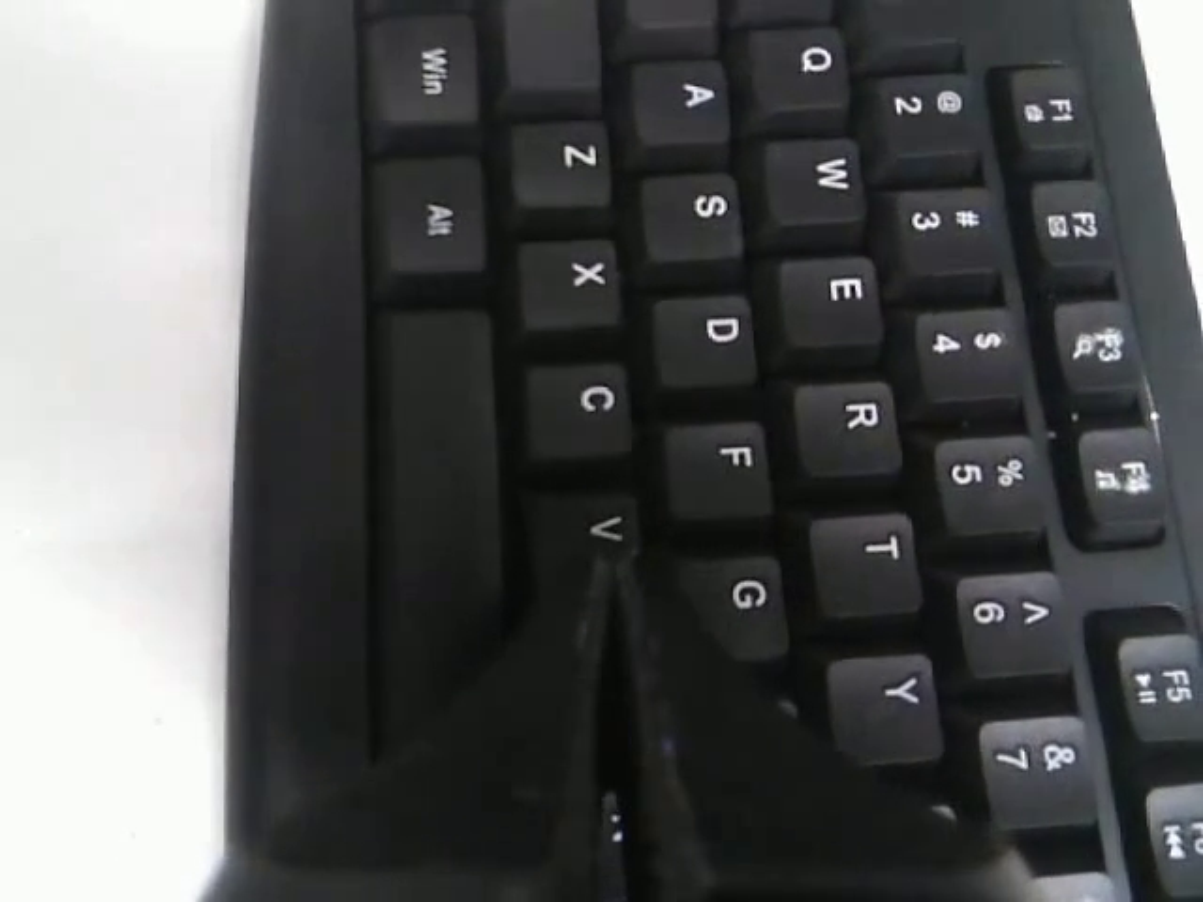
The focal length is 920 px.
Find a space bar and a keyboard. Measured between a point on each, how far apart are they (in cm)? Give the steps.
Space bar: at (437, 489), depth: about 12.9 cm
Keyboard: at (786, 305), depth: about 13.5 cm
Difference in the image plane: about 5.6 cm
Depth difference = 13.5 - 12.9 = 0.6 cm
Straight-line distance = sqrt(difference in the image plane^2 + depth difference^2) = sqrt(5.6^2 + 0.6^2) = 5.6 cm
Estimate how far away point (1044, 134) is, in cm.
14.2
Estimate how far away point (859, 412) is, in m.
0.132
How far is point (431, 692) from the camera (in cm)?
12.3
